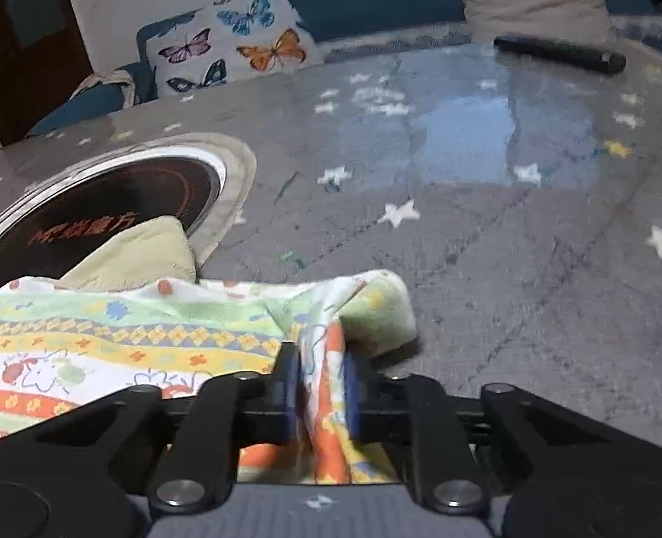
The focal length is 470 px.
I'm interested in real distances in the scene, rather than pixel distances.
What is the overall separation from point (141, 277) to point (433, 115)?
26.0 cm

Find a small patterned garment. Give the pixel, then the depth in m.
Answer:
[116,341], 0.187 m

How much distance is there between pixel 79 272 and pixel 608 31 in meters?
1.867

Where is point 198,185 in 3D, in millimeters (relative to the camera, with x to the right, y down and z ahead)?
(-103, -64, 351)

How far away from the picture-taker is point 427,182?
0.913ft

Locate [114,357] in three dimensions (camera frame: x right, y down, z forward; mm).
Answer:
(-89, 37, 176)

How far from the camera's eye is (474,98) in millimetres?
380

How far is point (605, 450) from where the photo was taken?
61mm

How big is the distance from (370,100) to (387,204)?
195 millimetres

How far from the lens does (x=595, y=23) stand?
1374 millimetres

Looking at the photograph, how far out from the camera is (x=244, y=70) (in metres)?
1.511

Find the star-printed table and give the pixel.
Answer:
(509, 246)

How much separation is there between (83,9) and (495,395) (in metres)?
2.443

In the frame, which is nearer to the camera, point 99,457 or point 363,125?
point 99,457

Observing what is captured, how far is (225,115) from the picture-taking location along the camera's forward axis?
1.557 ft

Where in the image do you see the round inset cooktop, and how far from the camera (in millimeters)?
[116,196], 375 millimeters

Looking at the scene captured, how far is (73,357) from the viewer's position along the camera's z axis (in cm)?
17.7

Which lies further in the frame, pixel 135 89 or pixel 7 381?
pixel 135 89

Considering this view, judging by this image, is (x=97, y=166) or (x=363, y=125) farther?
(x=97, y=166)

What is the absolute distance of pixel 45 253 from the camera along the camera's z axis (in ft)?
1.056
